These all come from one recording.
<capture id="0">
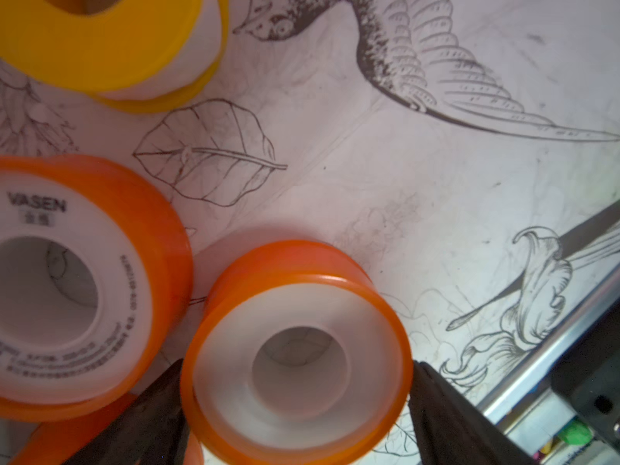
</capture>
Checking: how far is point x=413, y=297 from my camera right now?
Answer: approximately 10.8 centimeters
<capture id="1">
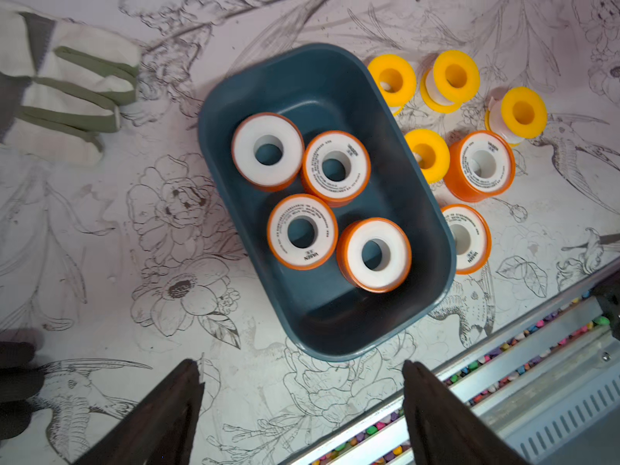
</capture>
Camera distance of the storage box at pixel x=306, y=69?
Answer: approximately 25.6 centimeters
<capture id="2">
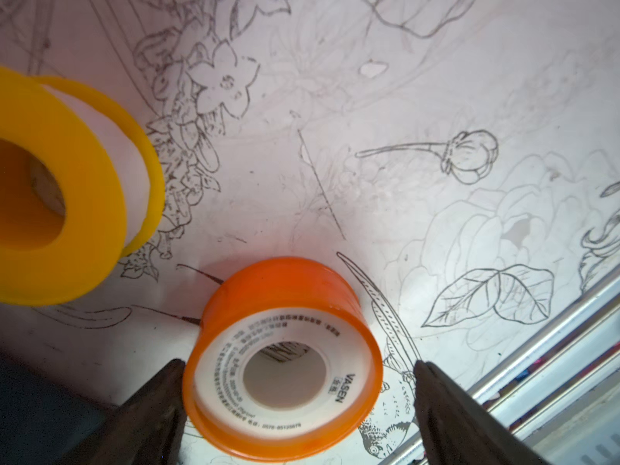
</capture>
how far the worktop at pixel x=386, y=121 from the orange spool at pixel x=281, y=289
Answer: approximately 6.5 centimeters
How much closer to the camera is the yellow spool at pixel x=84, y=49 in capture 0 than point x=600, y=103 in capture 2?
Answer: 4.2 centimeters
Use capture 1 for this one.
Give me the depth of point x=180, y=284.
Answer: approximately 26.5 centimeters
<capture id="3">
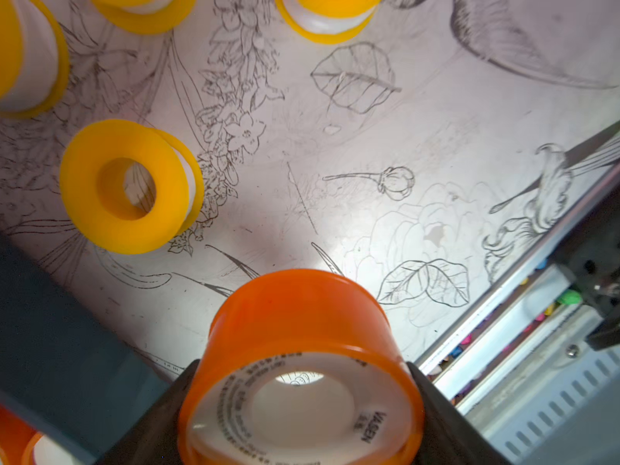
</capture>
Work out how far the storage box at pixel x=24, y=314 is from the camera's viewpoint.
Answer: approximately 11.3 centimeters
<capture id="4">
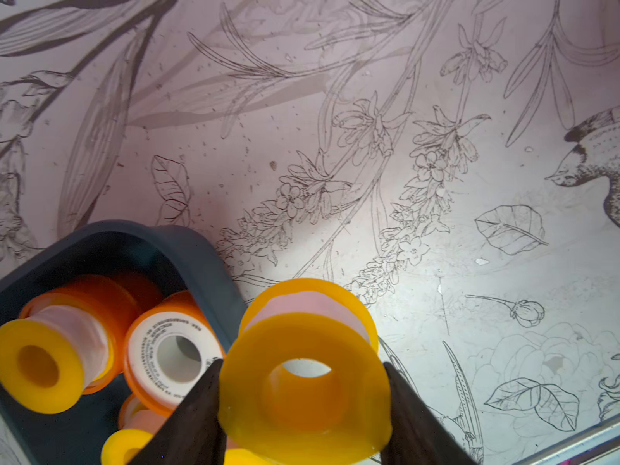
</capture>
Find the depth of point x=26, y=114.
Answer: approximately 20.2 centimeters
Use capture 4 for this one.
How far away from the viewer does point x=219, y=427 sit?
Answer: approximately 8.6 centimeters
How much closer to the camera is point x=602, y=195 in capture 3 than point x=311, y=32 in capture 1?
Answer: 13.2 centimeters
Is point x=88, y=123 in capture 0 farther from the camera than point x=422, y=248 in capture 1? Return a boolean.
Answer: false
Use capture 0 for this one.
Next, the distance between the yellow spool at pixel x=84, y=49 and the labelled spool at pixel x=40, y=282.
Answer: approximately 7.4 centimeters
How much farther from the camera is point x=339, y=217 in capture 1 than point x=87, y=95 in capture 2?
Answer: 21.3 centimeters
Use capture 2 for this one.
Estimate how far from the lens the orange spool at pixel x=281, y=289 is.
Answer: approximately 8.5 centimeters
